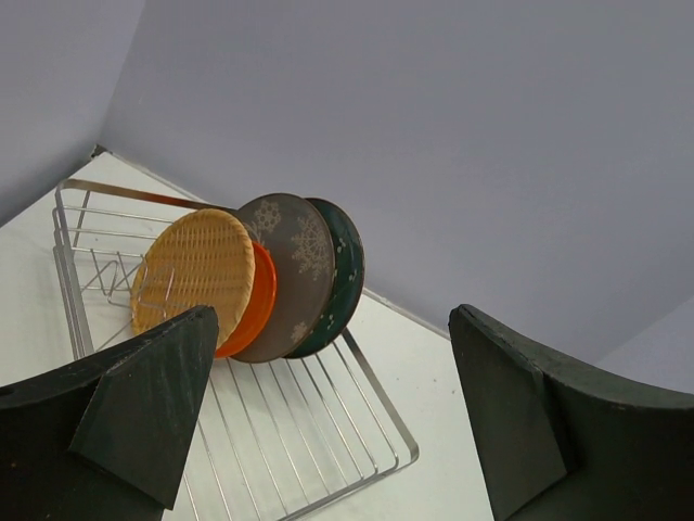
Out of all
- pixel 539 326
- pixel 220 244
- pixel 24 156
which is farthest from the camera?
pixel 539 326

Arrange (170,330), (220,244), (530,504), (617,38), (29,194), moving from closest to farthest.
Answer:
(530,504) → (170,330) → (220,244) → (29,194) → (617,38)

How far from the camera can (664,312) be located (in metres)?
0.951

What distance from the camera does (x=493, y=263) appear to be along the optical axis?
879 mm

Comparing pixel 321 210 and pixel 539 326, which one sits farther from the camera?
pixel 539 326

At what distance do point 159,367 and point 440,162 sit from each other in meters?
0.711

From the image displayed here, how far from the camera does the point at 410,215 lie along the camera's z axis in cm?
81.5

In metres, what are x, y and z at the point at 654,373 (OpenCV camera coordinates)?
(0.666, 0.234, 0.917)

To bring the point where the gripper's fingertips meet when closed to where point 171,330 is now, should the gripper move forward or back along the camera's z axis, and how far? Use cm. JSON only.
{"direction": "back", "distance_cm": 3.4}

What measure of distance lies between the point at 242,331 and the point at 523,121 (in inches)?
22.34

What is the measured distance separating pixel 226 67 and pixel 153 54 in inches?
4.42

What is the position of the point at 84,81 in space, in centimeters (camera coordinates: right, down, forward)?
(-35.9, -24.9, 56.6)

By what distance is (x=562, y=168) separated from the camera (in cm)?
75.6

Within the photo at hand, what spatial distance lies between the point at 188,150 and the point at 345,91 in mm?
294

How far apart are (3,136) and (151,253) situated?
191mm

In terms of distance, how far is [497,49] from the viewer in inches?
25.33

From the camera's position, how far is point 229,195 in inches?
31.24

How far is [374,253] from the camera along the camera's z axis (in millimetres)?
867

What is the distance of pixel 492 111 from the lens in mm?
699

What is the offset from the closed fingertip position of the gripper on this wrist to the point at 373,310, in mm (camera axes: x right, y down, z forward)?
(53, 73, 707)

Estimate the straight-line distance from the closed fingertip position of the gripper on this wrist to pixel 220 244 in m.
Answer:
0.345

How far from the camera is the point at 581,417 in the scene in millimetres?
67

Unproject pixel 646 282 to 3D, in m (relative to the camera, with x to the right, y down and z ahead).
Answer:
(0.639, 0.035, 0.903)

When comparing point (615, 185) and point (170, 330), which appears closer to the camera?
point (170, 330)

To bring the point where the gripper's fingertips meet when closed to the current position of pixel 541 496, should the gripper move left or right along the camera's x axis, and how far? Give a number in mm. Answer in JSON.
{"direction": "right", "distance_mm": 44}

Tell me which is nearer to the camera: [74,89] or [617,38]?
[74,89]

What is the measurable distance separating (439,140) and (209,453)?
23.10 inches
